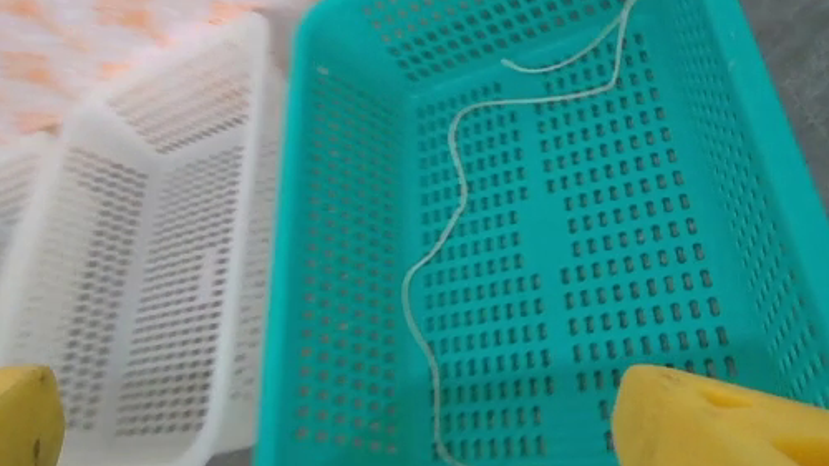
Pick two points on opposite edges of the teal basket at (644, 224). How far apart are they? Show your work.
Actual size ≈ 26.4 cm
Edge pixels: (265, 353), (791, 138)
Apparent size = √((791 - 265)² + (353 - 138)²) = 568 px
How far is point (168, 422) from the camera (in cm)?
50.5
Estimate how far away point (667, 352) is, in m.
0.330
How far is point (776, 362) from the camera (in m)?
0.288
